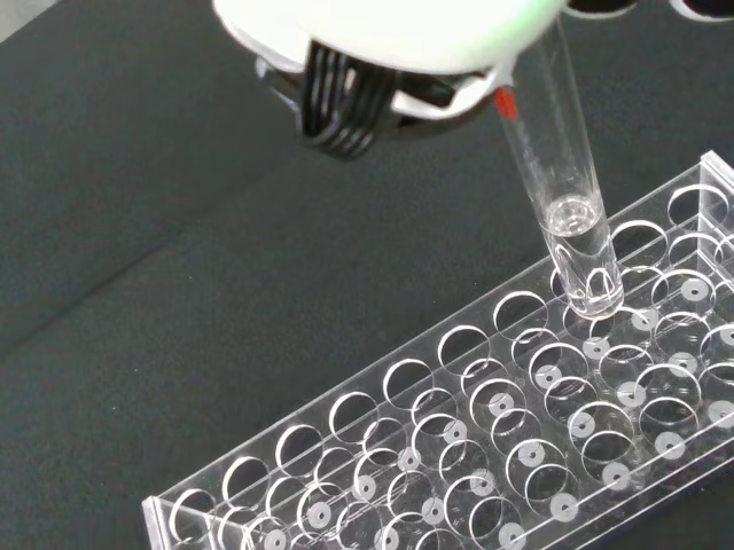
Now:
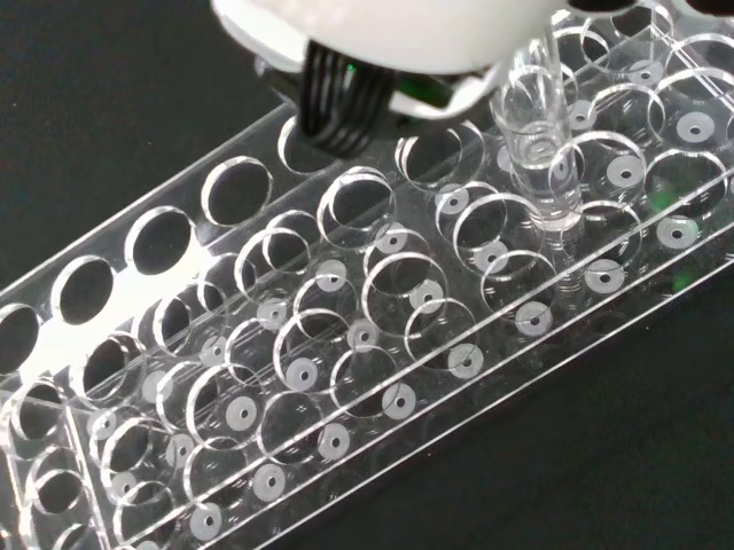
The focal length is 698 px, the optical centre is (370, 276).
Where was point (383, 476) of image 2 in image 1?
out of view
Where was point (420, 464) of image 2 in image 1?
out of view
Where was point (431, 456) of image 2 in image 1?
out of view
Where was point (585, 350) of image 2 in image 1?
[657, 502]
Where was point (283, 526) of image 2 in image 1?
out of view
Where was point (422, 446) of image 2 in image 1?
out of view
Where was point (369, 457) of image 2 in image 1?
out of view
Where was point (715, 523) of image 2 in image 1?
out of view
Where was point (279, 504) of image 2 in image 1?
out of view
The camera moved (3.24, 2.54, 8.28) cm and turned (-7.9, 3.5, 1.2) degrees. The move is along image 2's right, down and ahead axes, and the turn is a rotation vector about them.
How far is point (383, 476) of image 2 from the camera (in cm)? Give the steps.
Match in image 1: out of view, so can't triangulate
Estimated depth ~ 21.5 cm
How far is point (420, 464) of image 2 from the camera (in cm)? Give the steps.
Match in image 1: out of view, so can't triangulate
Estimated depth ~ 21.3 cm
